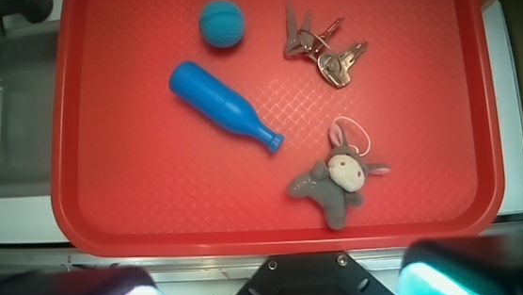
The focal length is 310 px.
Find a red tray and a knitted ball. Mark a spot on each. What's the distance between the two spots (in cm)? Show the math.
Red tray: pixel (80, 101), depth ≈ 28.2 cm
Knitted ball: pixel (221, 23), depth ≈ 25.3 cm
Gap across the image ≈ 15.2 cm
Depth gap = 28.2 - 25.3 = 2.9 cm
Distance = √(gap across the image² + depth gap²) = √(15.2² + 2.9²) = 15.5 cm
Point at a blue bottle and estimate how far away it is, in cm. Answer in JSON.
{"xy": [221, 106], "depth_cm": 25.4}
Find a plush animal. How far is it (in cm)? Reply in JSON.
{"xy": [336, 179], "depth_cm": 23.8}
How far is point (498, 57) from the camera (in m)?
0.29
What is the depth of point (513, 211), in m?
0.28
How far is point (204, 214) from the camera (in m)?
0.27
